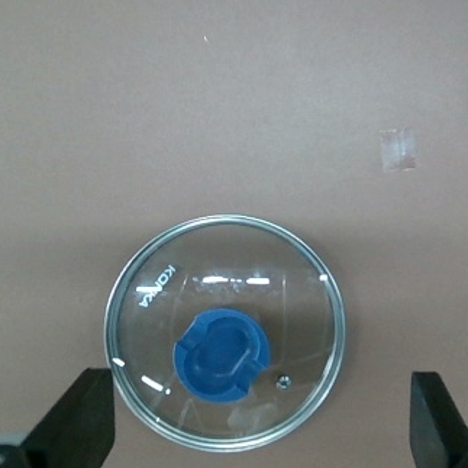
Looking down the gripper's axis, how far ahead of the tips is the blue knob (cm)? 18.8 centimeters
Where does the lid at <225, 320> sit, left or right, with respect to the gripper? Left
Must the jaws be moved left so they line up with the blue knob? Yes
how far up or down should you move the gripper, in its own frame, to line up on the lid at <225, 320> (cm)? 4.8 centimeters down
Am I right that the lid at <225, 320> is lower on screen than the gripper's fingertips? No
